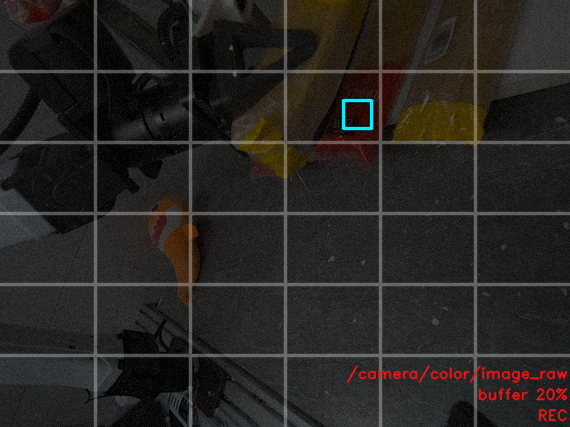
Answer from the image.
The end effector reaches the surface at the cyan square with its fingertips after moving 2 in right, 2 in up and 11 in forward.
